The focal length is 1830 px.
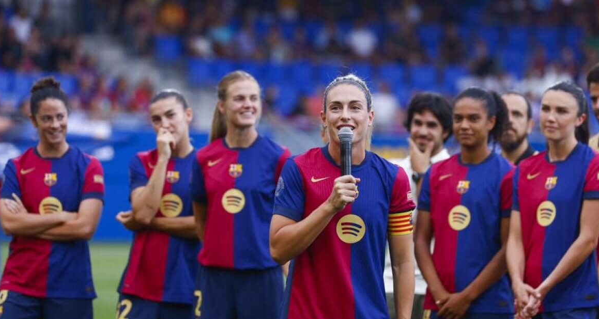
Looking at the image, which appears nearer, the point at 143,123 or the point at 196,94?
the point at 143,123

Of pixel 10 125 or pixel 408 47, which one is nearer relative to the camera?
pixel 10 125

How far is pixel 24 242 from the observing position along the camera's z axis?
1283 centimetres

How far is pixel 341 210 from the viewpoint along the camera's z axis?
8.95 meters

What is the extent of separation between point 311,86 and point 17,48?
8.36 meters

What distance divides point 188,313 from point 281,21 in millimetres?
37519

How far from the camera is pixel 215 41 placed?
154 feet

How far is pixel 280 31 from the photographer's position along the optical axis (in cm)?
4956

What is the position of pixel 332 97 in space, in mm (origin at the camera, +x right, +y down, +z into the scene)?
(163, -306, 9008)

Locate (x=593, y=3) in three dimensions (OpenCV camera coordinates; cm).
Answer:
(859, -457, 5364)

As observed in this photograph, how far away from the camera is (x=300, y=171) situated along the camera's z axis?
909 cm

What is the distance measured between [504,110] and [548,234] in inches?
53.0

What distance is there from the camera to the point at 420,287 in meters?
12.8

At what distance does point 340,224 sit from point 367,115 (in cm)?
56

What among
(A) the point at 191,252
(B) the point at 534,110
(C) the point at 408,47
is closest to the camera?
(A) the point at 191,252

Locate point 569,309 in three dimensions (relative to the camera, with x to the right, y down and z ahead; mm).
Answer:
(1625, 906, 11018)

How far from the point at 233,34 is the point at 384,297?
39.5m

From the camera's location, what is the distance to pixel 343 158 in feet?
27.1

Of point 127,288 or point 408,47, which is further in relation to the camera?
point 408,47

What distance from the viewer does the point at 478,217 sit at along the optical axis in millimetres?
11588

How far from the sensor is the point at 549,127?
11.5 meters

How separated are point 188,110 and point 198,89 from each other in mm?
30930

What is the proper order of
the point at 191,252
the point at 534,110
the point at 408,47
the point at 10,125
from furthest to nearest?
the point at 408,47
the point at 534,110
the point at 10,125
the point at 191,252
